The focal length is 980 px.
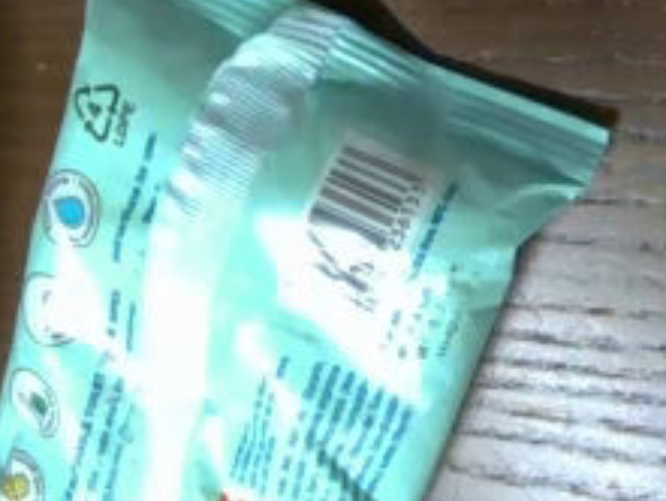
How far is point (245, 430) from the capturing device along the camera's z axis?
0.158 m

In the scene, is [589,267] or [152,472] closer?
[589,267]

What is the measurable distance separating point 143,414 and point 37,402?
2.3 cm

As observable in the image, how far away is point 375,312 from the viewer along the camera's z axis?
0.472 ft

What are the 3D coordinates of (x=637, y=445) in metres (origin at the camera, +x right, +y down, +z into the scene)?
(0.047, 0.030, 0.151)

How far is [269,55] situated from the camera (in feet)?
0.468

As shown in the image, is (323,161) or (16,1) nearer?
(323,161)

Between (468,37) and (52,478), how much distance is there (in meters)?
0.107

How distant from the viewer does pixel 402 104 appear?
14.1 centimetres

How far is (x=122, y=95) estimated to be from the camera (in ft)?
0.496

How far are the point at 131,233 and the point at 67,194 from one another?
0.014 meters

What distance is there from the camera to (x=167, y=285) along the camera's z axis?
0.506ft

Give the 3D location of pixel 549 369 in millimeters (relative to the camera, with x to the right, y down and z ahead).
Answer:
(34, 18, 154)

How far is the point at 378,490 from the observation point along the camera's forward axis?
0.158 m

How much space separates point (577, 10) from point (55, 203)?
88mm

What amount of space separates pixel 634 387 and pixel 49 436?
0.330ft

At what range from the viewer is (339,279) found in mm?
143

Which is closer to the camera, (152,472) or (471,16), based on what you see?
(471,16)

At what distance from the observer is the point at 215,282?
0.494 feet

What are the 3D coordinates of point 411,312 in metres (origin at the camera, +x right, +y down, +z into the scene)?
(0.012, 0.009, 0.143)

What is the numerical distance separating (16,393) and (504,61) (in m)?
0.105
